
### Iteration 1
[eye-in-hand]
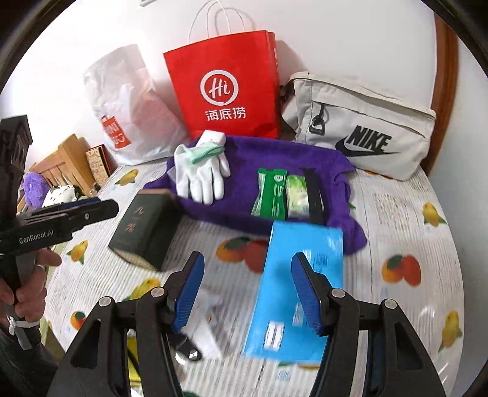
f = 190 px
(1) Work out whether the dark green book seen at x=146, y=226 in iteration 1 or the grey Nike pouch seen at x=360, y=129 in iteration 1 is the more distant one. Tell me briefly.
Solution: The more distant is the grey Nike pouch.

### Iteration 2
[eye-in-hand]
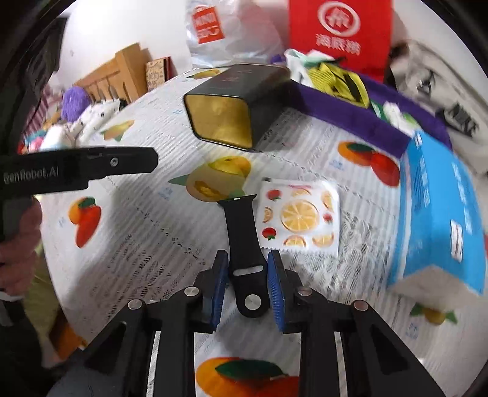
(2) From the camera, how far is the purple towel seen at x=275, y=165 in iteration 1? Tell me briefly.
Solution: 14.9 inches from the camera.
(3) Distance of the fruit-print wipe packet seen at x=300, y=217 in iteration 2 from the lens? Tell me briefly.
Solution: Roughly 5.6 inches.
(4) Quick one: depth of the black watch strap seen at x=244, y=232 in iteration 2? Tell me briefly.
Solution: Its depth is about 5.4 inches.
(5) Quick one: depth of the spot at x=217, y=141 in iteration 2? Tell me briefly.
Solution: It's roughly 7.9 inches from the lens.
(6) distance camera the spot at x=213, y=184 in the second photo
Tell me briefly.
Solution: 6.6 inches, roughly.
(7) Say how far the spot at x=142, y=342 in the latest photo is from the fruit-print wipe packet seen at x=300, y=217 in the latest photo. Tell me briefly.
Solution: It's about 5.2 inches.
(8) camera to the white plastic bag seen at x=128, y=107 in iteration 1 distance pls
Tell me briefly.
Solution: I'd say 12.3 inches.
